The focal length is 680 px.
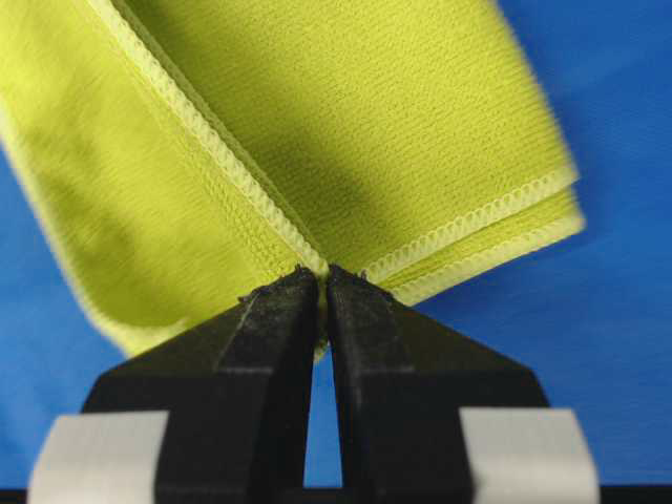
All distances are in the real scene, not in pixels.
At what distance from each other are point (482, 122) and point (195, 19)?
3.26 inches

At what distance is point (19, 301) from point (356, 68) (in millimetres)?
125

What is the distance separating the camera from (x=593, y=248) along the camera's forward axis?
0.684ft

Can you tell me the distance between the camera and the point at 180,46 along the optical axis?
0.610 ft

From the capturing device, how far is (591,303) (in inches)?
8.27

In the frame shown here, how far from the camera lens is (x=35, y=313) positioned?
21.2 centimetres

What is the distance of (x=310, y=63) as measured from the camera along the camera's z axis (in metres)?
0.185

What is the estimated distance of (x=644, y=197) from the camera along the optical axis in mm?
208

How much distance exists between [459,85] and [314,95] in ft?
0.129

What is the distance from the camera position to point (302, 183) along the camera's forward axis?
0.186 m

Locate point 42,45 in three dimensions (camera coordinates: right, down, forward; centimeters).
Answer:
(-8.0, -6.0, 19.0)

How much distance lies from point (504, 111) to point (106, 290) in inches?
4.74

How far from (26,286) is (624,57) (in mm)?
197

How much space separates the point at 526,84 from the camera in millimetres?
186

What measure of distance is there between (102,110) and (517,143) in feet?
0.376

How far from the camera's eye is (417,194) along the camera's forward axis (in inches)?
7.32

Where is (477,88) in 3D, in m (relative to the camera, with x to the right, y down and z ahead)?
(0.040, -0.047, 0.185)

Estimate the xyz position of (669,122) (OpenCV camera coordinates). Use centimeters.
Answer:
(10.4, -4.3, 21.0)
